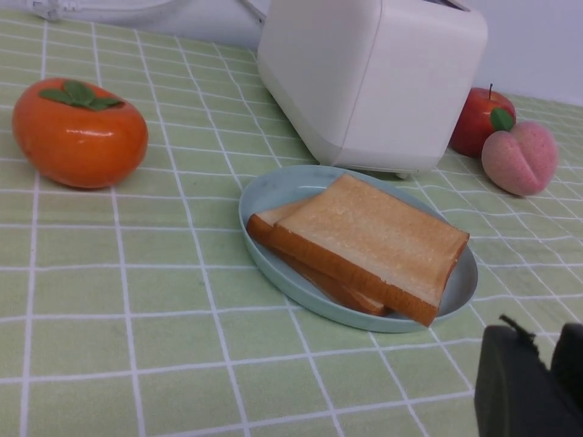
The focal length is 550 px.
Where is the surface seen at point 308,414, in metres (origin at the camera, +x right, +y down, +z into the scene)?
(0.008, 0.096, 0.267)

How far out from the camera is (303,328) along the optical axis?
0.316m

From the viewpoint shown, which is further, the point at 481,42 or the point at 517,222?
the point at 517,222

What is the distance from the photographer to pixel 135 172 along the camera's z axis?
40.3 cm

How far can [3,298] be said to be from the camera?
0.904ft

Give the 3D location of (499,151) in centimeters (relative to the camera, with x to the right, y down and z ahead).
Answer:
(21.7, -7.0, 56.3)

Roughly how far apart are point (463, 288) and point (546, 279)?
11.5cm

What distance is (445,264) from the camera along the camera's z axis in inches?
13.89

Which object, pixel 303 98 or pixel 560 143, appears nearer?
pixel 303 98

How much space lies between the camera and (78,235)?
0.329 meters

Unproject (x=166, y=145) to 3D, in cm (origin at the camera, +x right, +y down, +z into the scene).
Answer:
(-10.0, -5.9, 44.9)

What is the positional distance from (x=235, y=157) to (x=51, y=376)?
0.257 m

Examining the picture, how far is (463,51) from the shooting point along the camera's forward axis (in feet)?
1.466

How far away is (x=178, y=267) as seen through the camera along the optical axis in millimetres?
330

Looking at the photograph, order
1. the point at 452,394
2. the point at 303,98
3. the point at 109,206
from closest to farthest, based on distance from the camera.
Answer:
the point at 452,394 → the point at 109,206 → the point at 303,98

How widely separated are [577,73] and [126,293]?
0.945m

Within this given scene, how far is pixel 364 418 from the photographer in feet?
0.898

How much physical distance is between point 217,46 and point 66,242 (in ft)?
1.451

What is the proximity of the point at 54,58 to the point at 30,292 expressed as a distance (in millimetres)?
318

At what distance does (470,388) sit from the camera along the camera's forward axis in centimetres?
31.3

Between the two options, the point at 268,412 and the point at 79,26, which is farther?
the point at 79,26

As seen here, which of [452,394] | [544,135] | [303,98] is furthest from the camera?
[544,135]

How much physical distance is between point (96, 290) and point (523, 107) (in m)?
0.805
